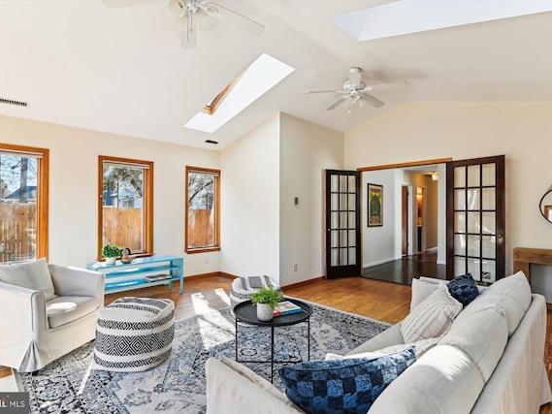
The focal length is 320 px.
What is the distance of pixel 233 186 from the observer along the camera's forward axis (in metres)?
5.91

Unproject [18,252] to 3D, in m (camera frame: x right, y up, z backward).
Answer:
(-3.35, -0.59, -4.07)

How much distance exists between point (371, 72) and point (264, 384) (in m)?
3.85

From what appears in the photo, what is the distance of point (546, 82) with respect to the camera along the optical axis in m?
3.55

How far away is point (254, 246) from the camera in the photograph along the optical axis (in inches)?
215

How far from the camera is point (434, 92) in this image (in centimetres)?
458

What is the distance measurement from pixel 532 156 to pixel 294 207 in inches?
133

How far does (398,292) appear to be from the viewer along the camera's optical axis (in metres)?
5.04

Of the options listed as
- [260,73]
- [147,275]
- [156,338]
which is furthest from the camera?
[147,275]

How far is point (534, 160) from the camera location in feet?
14.1

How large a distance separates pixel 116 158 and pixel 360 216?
14.5ft

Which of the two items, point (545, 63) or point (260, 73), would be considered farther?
point (260, 73)

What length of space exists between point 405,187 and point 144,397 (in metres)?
8.35

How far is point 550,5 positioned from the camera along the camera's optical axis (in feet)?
7.63

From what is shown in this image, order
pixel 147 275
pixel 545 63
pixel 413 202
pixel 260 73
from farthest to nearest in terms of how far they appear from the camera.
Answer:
pixel 413 202 → pixel 147 275 → pixel 260 73 → pixel 545 63

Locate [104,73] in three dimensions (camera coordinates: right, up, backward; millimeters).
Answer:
(-1844, 1438, -3363)

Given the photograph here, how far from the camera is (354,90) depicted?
12.8 feet

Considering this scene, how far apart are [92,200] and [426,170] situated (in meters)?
8.18

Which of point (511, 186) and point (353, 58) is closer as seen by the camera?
point (353, 58)

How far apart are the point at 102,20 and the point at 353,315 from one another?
4.00 meters

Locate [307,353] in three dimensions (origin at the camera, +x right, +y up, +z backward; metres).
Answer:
(0.28, -1.33, -2.87)

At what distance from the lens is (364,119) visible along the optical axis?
5870 mm

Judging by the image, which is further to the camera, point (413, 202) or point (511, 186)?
point (413, 202)
